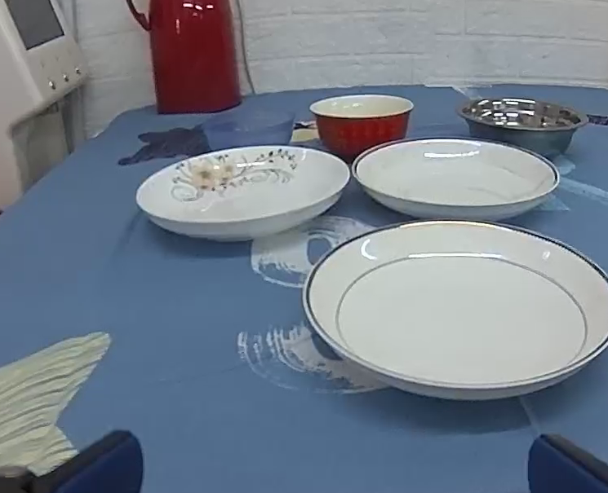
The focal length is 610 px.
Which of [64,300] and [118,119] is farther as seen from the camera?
[118,119]

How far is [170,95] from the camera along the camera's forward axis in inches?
36.33

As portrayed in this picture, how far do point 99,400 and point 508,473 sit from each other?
213 mm

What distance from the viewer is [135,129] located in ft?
2.896

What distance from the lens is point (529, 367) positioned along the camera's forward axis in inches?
11.70

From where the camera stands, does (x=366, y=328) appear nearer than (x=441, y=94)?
Yes

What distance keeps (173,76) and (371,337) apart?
0.700 m

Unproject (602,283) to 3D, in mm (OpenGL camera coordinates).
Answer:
(175, -20, -328)

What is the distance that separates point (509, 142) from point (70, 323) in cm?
44.7

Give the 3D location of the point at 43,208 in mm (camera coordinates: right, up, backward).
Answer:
(-272, 43, -597)

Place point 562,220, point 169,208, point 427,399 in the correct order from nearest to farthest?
1. point 427,399
2. point 562,220
3. point 169,208

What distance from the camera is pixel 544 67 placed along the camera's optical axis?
1.011 metres

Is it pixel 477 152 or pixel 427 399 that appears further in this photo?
pixel 477 152

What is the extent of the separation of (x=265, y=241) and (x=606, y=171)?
0.374 m

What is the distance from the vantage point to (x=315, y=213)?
46.5 cm

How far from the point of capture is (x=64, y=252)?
0.491 m

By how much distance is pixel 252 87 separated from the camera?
1.035 meters

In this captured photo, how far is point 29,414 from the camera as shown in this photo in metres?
0.301

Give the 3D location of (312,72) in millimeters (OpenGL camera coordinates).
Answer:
(13, 300, -1025)

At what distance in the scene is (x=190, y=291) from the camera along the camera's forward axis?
41.5cm

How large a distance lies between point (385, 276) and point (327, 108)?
1.095ft

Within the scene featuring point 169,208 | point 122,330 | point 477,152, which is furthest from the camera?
point 477,152

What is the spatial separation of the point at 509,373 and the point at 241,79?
842 mm
